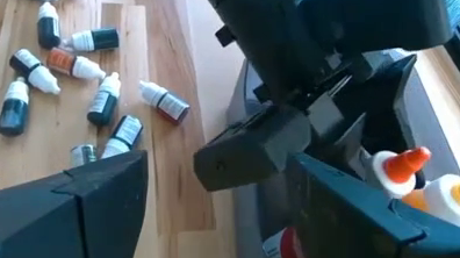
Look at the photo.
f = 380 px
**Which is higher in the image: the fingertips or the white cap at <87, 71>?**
the white cap at <87, 71>

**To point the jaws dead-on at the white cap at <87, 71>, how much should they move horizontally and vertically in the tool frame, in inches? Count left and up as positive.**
(3.6, -1.2)

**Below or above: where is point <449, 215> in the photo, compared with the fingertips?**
below

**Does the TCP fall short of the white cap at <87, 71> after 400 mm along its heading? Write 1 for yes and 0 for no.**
0

